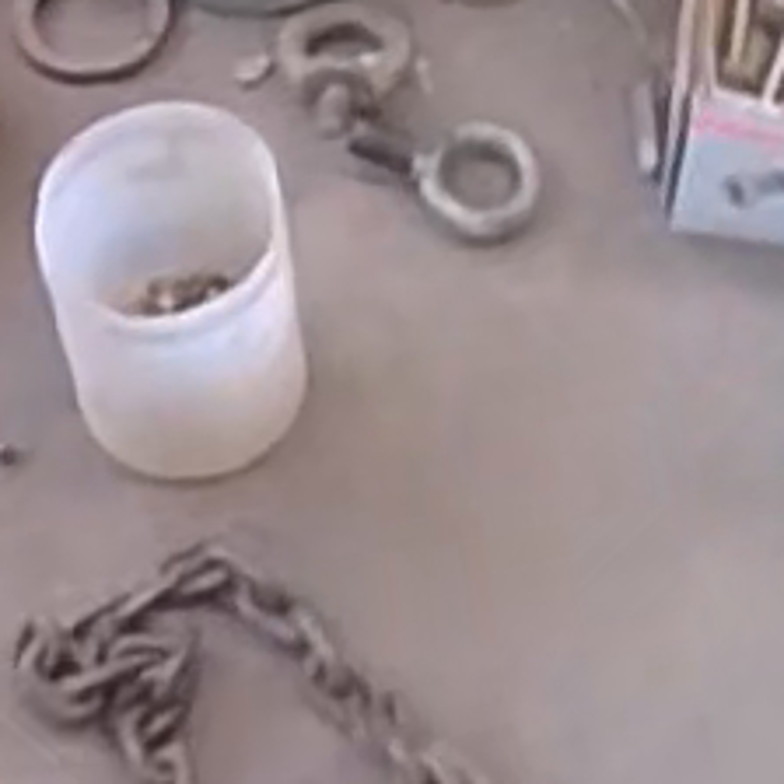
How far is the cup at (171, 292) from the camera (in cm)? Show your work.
Edges: (171, 100), (169, 484)
True size ≈ 12.2 cm
Size in pixels = √((171 − 169)² + (484 − 100)²) = 384 px
Focal length ≈ 2000 px
Distance from the camera = focal length × true size / size in pixels = 2000 × 12.2 / 384 = 63.5 cm
